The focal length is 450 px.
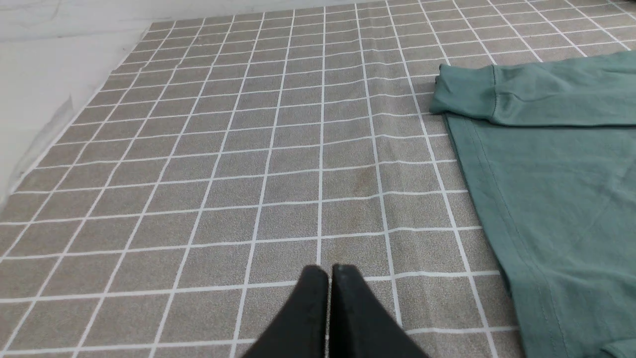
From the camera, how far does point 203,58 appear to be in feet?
1.99

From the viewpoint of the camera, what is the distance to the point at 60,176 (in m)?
0.42

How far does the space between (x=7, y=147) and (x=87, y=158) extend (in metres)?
0.11

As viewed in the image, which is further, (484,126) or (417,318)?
(484,126)

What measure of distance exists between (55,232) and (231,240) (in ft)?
0.49

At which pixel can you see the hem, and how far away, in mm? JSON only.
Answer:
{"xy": [502, 233], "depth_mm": 304}

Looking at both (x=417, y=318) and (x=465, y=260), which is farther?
(x=465, y=260)

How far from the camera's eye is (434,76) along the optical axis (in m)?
0.49

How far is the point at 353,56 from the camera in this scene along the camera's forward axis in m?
0.56

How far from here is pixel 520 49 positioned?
0.52 metres

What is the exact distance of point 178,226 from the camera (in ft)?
1.14

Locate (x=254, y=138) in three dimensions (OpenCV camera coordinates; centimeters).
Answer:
(-6.4, -4.4, 43.5)

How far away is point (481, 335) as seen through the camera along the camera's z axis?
250 millimetres

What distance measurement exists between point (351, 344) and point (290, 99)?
1.414 ft

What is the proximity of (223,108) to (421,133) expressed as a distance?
0.22 meters

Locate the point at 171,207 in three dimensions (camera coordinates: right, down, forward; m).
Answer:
(-0.121, 0.019, 0.367)

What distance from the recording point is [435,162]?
0.38 m

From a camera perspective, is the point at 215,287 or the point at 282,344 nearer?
the point at 282,344
